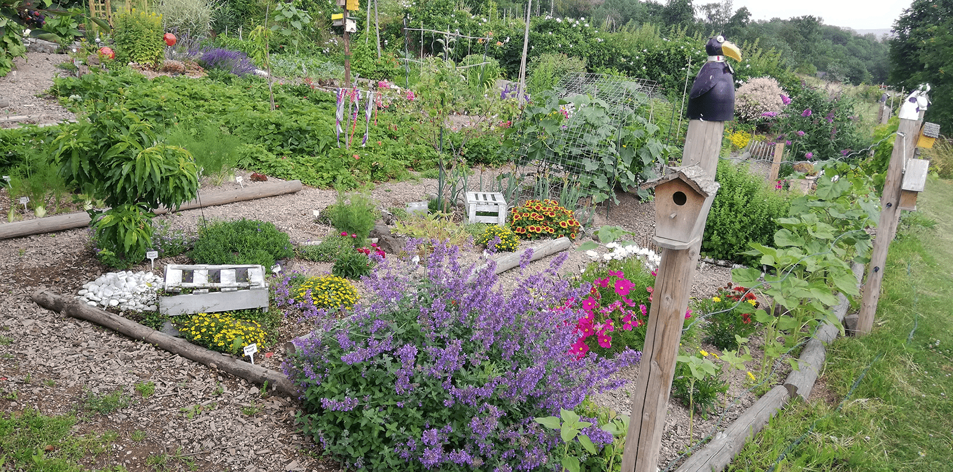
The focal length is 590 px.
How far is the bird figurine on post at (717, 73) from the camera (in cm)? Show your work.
Edges: (720, 34), (709, 120)
Actual size ≈ 28.0 cm
Apparent size = √((720 − 709)² + (120 − 34)²) = 87 px
Depth = focal length × actual size / apparent size = 590 × 28.0 / 87 = 189.9 cm
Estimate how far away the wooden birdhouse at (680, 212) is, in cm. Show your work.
Edges: (680, 166), (680, 250)
Actual size ≈ 27.8 cm
Apparent size = 250 − 166 = 84 px
Depth = focal length × actual size / apparent size = 590 × 27.8 / 84 = 195.3 cm
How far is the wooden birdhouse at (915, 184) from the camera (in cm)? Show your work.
Edges: (918, 158), (907, 210)
Actual size ≈ 38.7 cm
Apparent size = √((918 − 907)² + (210 − 158)²) = 53 px
Depth = focal length × actual size / apparent size = 590 × 38.7 / 53 = 430.8 cm
